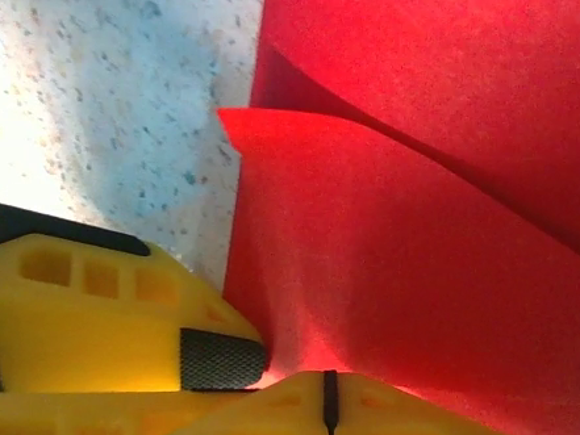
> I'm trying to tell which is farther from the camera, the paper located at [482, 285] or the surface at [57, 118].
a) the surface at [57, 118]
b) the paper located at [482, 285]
a) the surface at [57, 118]
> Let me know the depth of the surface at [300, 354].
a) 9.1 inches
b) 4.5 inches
b) 4.5 inches
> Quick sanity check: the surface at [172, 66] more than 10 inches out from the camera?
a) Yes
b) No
b) No
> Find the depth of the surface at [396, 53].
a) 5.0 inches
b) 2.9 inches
b) 2.9 inches
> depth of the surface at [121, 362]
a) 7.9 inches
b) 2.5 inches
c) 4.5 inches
c) 4.5 inches
